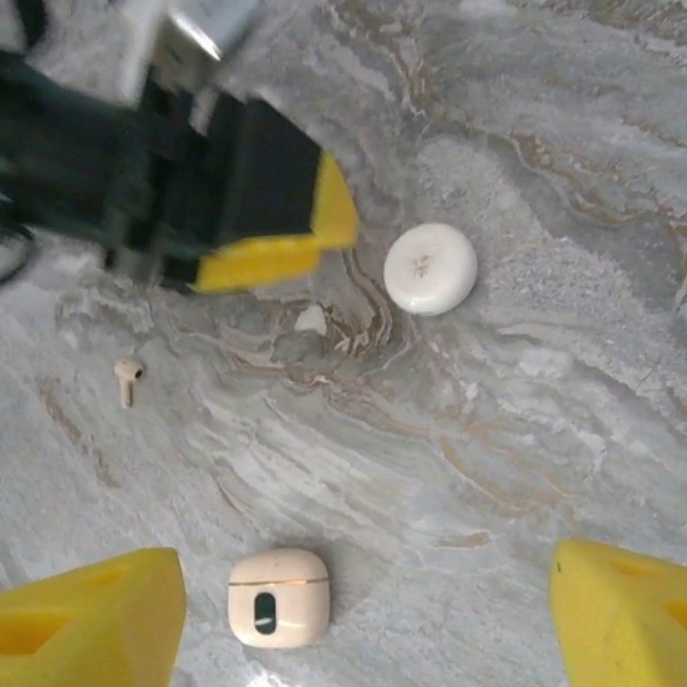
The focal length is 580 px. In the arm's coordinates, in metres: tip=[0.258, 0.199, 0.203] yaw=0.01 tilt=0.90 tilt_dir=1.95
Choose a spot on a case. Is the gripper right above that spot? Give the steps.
Case: at (431, 267)
Spot straight below the gripper: (538, 570)
Error right in the picture ≈ -0.034 m
Error up in the picture ≈ 0.144 m
Picture right, in the arm's axes = (cos(yaw), sin(yaw)) = (cos(0.01), sin(0.01)) = (1.000, 0.010)
Picture up, in the arm's axes = (-sin(yaw), cos(yaw)) = (-0.010, 1.000)
Move = error right × picture right + error up × picture up = -0.034 × (1.000, 0.010) + 0.144 × (-0.010, 1.000) = (-0.035, 0.144) m
New position = tip + move = (0.258, 0.199) + (-0.035, 0.144) = (0.223, 0.343) m
Distance to move = √((-0.035)² + 0.144²) = 0.148 m
Lined up (within 0.02 m)? 0.148 ≥ 0.02, so no
